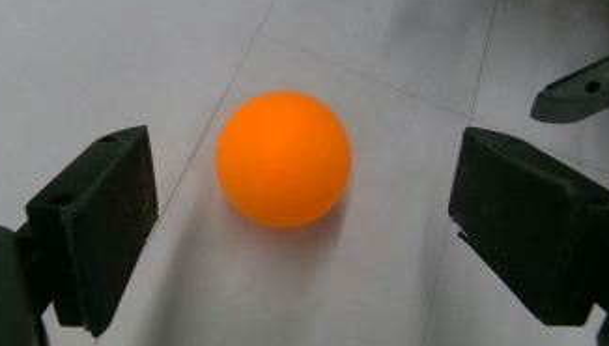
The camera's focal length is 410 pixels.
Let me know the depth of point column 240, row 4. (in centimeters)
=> About 17.0 centimeters
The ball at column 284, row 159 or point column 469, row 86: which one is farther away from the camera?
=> Point column 469, row 86
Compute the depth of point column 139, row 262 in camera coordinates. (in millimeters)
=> About 121 millimeters
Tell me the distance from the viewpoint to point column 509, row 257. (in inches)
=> About 3.5 inches
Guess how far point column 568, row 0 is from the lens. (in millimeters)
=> About 207 millimeters
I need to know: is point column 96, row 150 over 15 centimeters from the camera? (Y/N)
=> N
